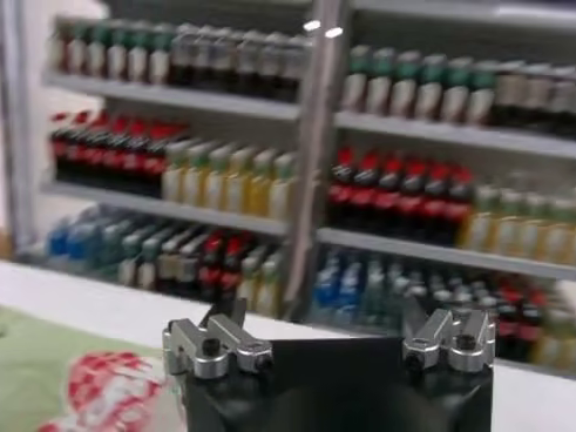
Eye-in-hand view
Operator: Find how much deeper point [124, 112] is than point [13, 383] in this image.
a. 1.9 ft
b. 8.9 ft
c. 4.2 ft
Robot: c
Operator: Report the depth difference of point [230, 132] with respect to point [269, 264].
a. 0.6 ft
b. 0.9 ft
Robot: b
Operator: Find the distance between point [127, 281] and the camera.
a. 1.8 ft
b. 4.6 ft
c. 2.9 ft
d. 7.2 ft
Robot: b
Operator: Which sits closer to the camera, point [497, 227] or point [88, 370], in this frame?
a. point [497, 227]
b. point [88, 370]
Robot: b
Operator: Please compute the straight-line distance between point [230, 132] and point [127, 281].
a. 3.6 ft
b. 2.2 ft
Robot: b
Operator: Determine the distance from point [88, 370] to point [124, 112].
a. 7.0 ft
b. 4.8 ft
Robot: b
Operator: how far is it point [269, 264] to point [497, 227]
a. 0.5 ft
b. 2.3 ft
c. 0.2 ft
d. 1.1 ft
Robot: b
